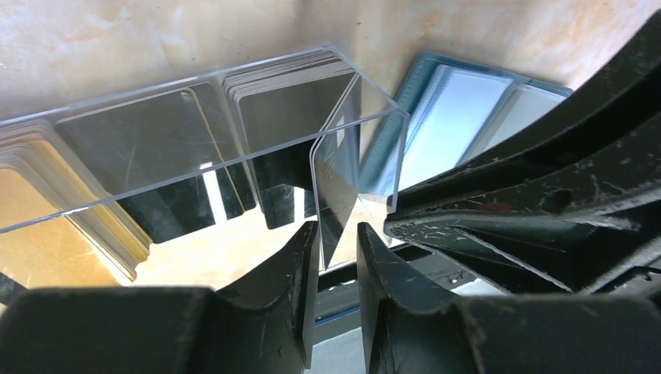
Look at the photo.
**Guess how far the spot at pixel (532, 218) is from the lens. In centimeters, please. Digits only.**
10.9

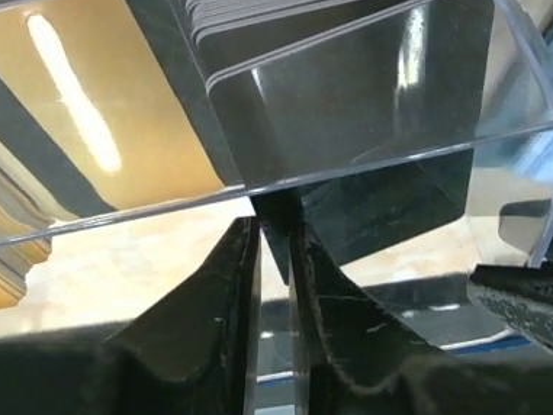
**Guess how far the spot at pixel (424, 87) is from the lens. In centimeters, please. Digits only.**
10.6

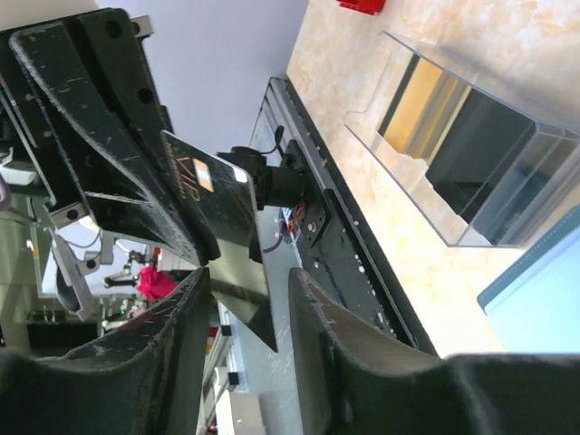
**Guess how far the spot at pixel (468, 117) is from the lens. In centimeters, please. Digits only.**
31.4

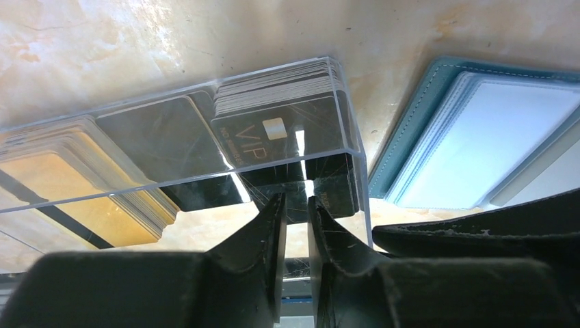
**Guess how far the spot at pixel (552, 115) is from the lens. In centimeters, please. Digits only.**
14.3

